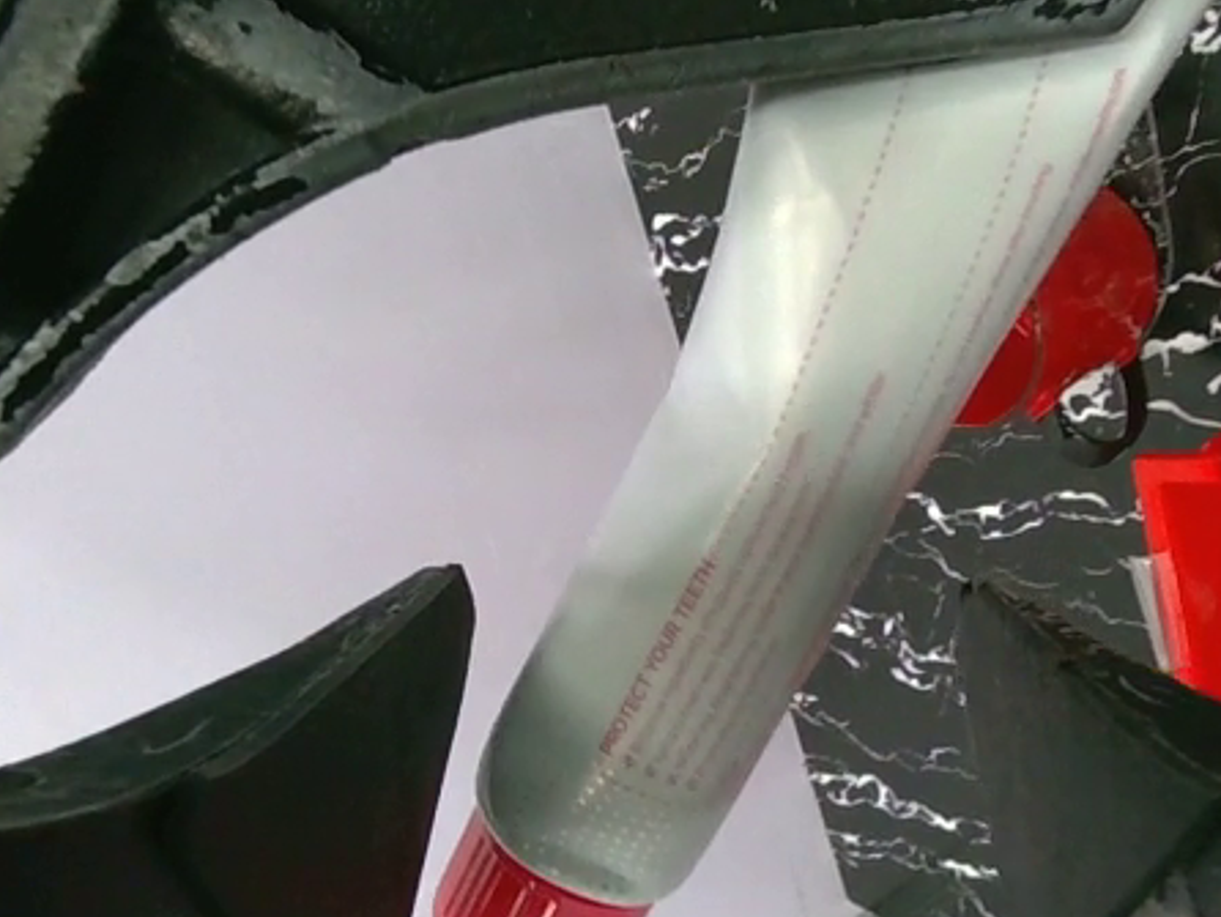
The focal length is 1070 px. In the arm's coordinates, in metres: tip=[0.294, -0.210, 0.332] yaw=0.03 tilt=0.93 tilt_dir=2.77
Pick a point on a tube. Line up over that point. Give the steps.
Tube: at (904, 203)
Spot straight below the gripper: (710, 597)
Offset right in the picture: about 0.021 m
Offset up in the picture: about 0.060 m
Picture right, in the arm's axes = (cos(yaw), sin(yaw)) = (cos(0.03), sin(0.03)) = (1.000, 0.030)
Picture up, in the arm's axes = (-sin(yaw), cos(yaw)) = (-0.030, 1.000)
Move = offset right * picture right + offset up * picture up = 0.021 * (1.000, 0.030) + 0.060 * (-0.030, 1.000) = (0.019, 0.061) m
Target = tip + move = (0.294, -0.210) + (0.019, 0.061) = (0.313, -0.149) m
Length of the move = sqrt(0.019^2 + 0.061^2) = 0.064 m
Lined up before the move (within 0.02 m)? 0.064 >= 0.02, so no
